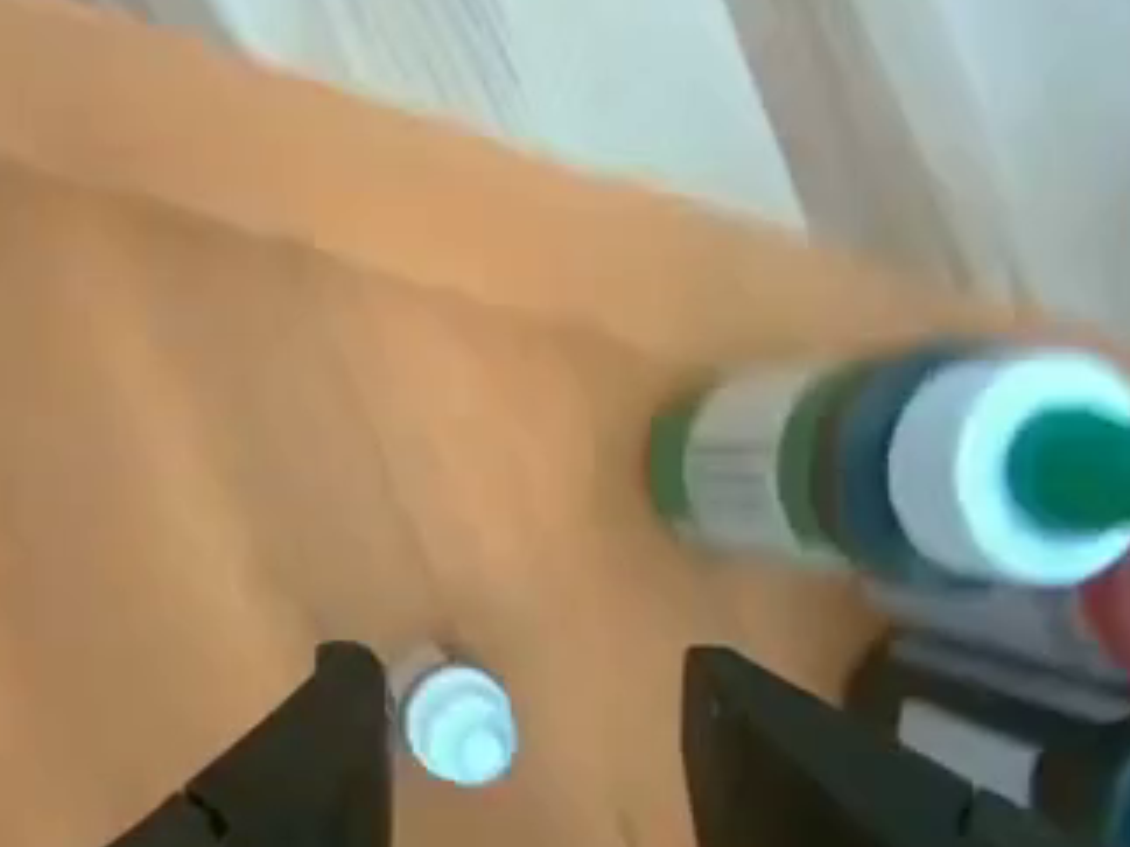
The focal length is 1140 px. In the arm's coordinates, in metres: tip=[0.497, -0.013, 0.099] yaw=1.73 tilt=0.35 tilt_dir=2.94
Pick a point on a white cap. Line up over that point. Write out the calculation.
White cap: pixel (456, 726)
Going straight down, the gripper lands at: (412, 573)
Error right in the picture ≈ 0.003 m
Error up in the picture ≈ -0.021 m
Picture right, in the arm's axes = (cos(yaw), sin(yaw)) = (cos(1.73), sin(1.73)) = (-0.159, 0.987)
Picture up, in the arm's axes = (-sin(yaw), cos(yaw)) = (-0.987, -0.159)
Move = error right × picture right + error up × picture up = 0.003 × (-0.159, 0.987) + (-0.021) × (-0.987, -0.159) = (0.020, 0.006) m
Goal = tip + move = (0.497, -0.013) + (0.020, 0.006) = (0.517, -0.007) m
Length of the move = √(0.020² + 0.006²) = 0.021 m
Lined up before the move (within 0.02 m)? 0.021 ≥ 0.02, so no
